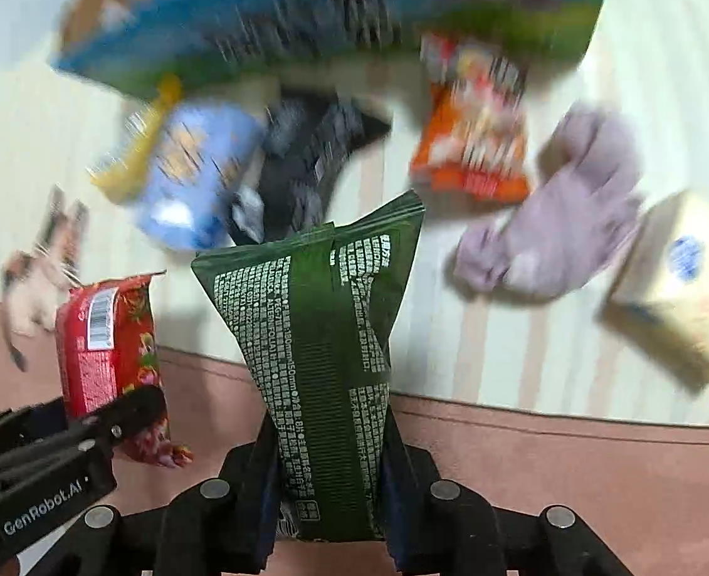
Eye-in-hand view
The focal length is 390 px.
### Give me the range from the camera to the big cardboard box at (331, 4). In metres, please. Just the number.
0.164

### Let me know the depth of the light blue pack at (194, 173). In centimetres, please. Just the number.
21.4

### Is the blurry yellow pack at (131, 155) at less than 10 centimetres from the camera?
no

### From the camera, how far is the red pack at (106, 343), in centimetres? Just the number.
14.7

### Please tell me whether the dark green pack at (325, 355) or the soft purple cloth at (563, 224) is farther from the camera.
soft purple cloth

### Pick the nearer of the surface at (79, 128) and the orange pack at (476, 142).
orange pack at (476, 142)

